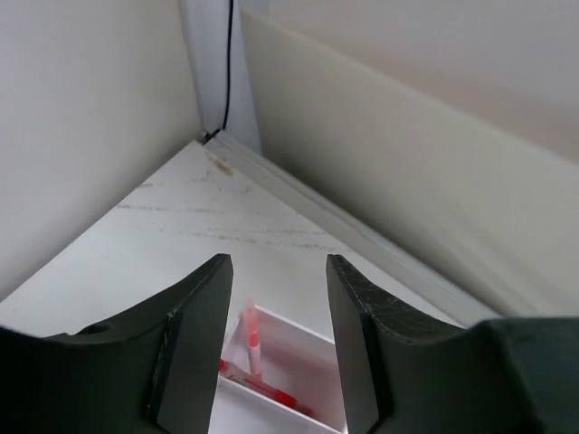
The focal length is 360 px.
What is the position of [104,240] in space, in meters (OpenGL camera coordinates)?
(-0.203, -0.019, -0.381)

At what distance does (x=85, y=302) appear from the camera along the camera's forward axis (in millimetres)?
349

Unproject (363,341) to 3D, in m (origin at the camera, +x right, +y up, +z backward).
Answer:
(0.015, -0.026, -0.076)

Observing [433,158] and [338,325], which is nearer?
[338,325]

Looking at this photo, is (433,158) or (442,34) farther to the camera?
(433,158)

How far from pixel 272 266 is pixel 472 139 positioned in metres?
0.235

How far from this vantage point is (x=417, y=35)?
0.938 ft

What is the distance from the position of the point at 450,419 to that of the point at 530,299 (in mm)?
423

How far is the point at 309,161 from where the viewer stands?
0.501 m

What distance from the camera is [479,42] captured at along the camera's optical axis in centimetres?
25.8

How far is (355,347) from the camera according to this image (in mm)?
85

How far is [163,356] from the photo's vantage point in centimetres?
7.2

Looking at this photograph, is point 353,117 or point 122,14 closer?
point 122,14

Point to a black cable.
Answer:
(228, 67)

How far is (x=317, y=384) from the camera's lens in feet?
1.017

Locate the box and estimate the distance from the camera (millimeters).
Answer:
(312, 376), 309 millimeters

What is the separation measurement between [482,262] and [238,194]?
29.2 cm

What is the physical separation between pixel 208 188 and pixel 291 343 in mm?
234

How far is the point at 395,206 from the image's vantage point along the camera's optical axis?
43.1 cm
